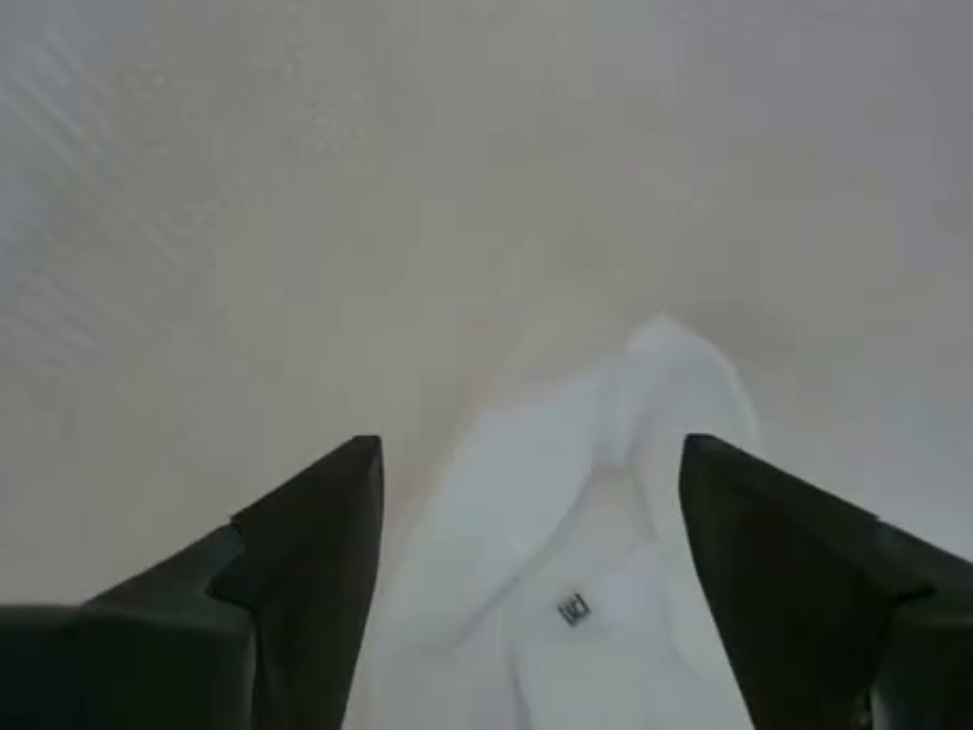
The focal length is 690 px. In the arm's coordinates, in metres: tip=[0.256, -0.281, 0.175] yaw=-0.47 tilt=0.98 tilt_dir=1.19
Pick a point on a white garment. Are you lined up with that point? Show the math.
White garment: pixel (583, 560)
Where the gripper would land if lowered vertically: (552, 652)
Error right in the picture ≈ 0.012 m
Error up in the picture ≈ 0.025 m
Picture right, in the arm's axes = (cos(yaw), sin(yaw)) = (cos(-0.47), sin(-0.47)) = (0.892, -0.453)
Picture up, in the arm's axes = (-sin(yaw), cos(yaw)) = (0.453, 0.892)
Move = error right × picture right + error up × picture up = 0.012 × (0.892, -0.453) + 0.025 × (0.453, 0.892) = (0.022, 0.017) m
Target = tip + move = (0.256, -0.281) + (0.022, 0.017) = (0.278, -0.264) m
Length of the move = √(0.022² + 0.017²) = 0.028 m
Lined up (within 0.02 m)? 0.028 ≥ 0.02, so no
